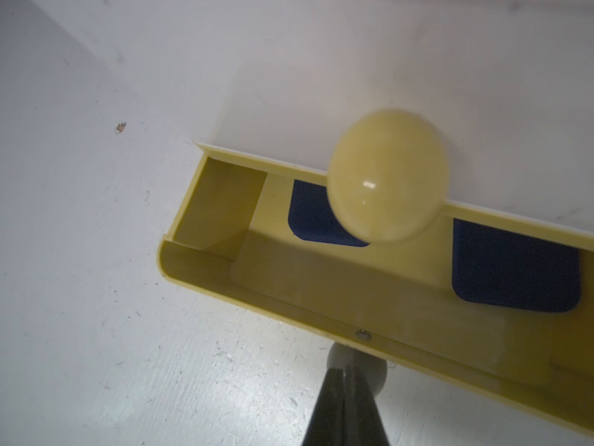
[request] How far back from the lens is the spot at pixel <204, 429>?
a: 161 millimetres
b: 284 millimetres
[reply] a: 161 millimetres
[request] How far is the spot at pixel <132, 343> to the spot at pixel <350, 256>?
a: 668 millimetres
b: 167 millimetres
c: 84 millimetres
d: 334 millimetres
[reply] b: 167 millimetres
[request] Quick check: how far is the spot at pixel <266, 420> from the spot at pixel <182, 229>?
a: 206 millimetres
b: 118 millimetres
c: 361 millimetres
d: 633 millimetres
[reply] b: 118 millimetres
[request] How long would a straight line from the spot at pixel <467, 153> to the spot at pixel <60, 184> be?
a: 316 millimetres
b: 218 millimetres
c: 150 millimetres
[reply] a: 316 millimetres
[request] distance from camera to the spot at pixel <60, 184>?
a: 1162 millimetres
b: 117 millimetres
c: 252 millimetres
d: 541 millimetres
[reply] c: 252 millimetres
